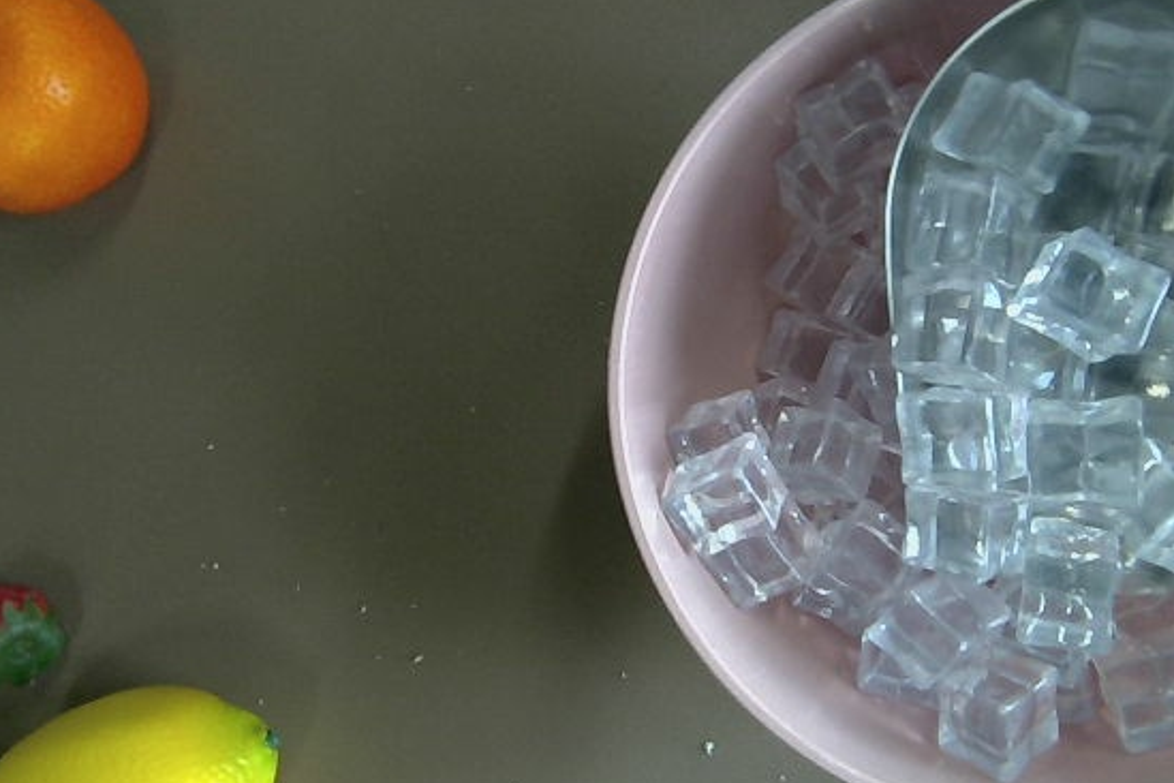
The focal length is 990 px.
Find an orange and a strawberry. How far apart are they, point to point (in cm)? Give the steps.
Orange: pixel (45, 82), depth ≈ 28.2 cm
Strawberry: pixel (3, 634), depth ≈ 30.7 cm
Difference across the image ≈ 16.6 cm
Depth difference = 30.7 - 28.2 = 2.5 cm
Distance = √(difference across the image² + depth difference²) = √(16.6² + 2.5²) = 16.8 cm
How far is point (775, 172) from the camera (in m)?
0.28
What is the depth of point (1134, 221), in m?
0.23
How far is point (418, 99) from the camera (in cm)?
32.7
